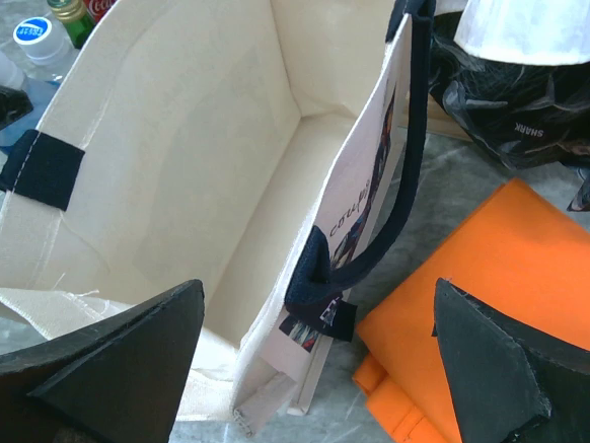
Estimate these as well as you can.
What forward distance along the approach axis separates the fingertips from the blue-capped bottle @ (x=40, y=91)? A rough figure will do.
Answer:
About 17 cm.
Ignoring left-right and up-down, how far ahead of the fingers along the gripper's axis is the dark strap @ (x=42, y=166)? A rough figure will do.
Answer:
About 8 cm.
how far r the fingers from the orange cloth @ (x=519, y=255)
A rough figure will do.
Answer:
About 31 cm.
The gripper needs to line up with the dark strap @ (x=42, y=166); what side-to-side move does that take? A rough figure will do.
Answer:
Left: 15 cm.
